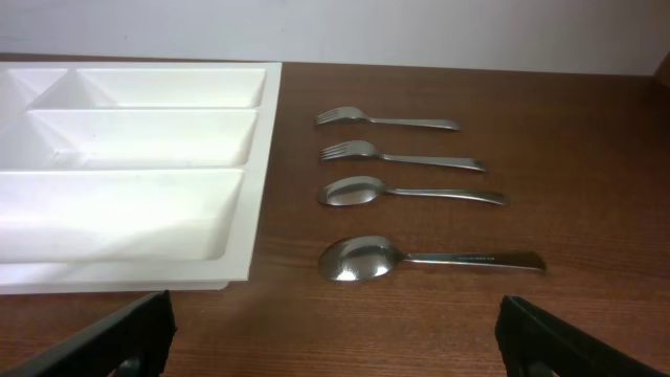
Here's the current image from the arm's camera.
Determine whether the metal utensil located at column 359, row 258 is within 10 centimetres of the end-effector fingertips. No
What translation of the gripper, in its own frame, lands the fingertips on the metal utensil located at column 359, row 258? 2.1 centimetres to the right, then 9.5 centimetres down, then 15.5 centimetres forward
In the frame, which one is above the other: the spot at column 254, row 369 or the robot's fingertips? The robot's fingertips
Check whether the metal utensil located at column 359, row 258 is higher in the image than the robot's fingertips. Yes
